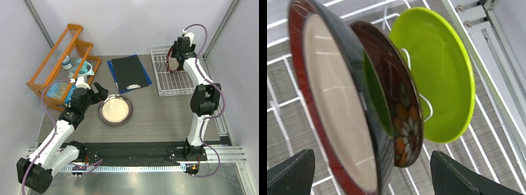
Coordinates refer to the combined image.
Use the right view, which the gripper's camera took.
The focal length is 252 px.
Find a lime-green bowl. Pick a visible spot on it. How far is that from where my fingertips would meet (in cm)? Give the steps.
Where the fingertips would meet: at (370, 156), depth ~ 14.9 cm
Lime-green bowl: at (442, 68), depth ~ 26.0 cm
Ahead = object depth - fingertip depth = 26.0 - 14.9 = 11.1 cm
Right of the fingertips ~ 7.2 cm
Down from the fingertips ~ -7.7 cm
Total distance = sqrt(ahead**2 + right**2 + down**2) = sqrt(11.1**2 + 7.2**2 + (-7.7)**2) = 15.3 cm
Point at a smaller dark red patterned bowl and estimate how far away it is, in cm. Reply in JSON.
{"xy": [395, 97], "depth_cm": 23.3}
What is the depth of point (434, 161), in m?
0.145
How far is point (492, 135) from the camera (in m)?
0.355
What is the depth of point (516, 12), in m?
0.393
